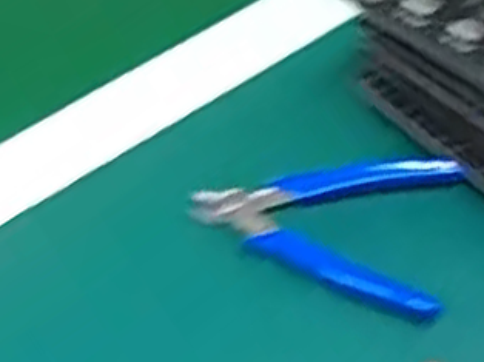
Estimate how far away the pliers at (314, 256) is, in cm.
45.9
